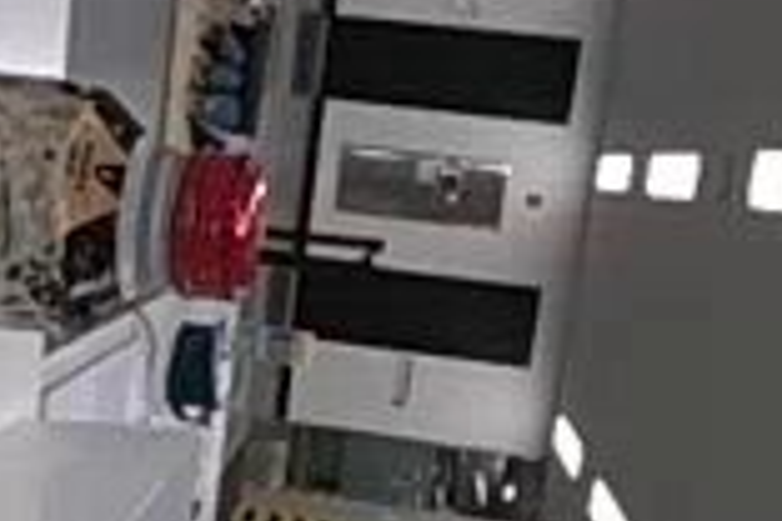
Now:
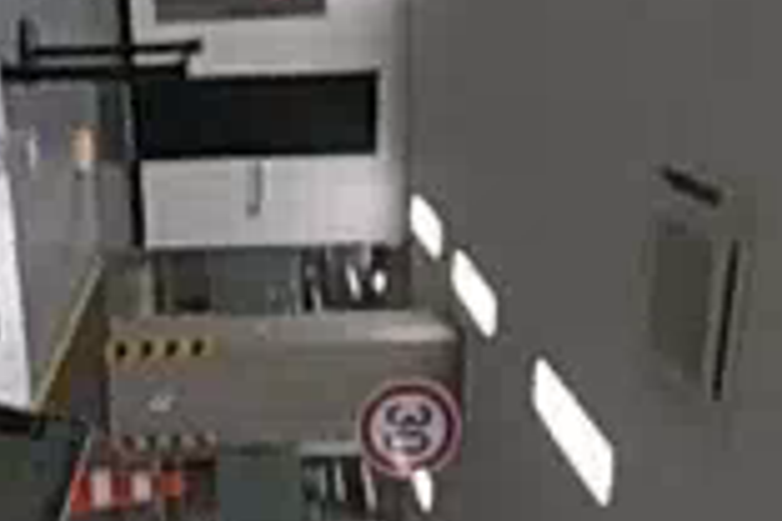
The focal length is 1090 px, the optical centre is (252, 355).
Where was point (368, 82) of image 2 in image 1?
[531, 299]
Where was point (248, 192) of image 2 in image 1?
[395, 385]
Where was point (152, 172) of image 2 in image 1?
[307, 350]
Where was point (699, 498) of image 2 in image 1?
out of view
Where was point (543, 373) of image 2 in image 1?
out of view
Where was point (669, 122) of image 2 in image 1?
out of view
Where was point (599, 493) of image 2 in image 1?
out of view
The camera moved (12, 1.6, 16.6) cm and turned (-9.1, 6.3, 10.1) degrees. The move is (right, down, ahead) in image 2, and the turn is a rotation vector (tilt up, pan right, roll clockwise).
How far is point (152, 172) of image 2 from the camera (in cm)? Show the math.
Match in image 1: (307, 350)
Lens distortion: small
Without the rotation = (307, 350) rotated by (9.1, -6.3, -10.1) degrees = (170, 177)
Parallax in x = 170 − 152 = 18 px
Pixels from centre = 170 − 252 = -82 px
Depth = (focal length × move right − pixels from centre × move ahead) / parallax = (1090 × 12 − (-82) × 16.6) / 18 = (13080 − (-1361.2)) / 18 = 14441.2 / 18 = 802.3 cm
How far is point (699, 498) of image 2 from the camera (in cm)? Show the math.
Match in image 1: out of view, so can't triangulate
Estimated depth ≈ 368.6 cm
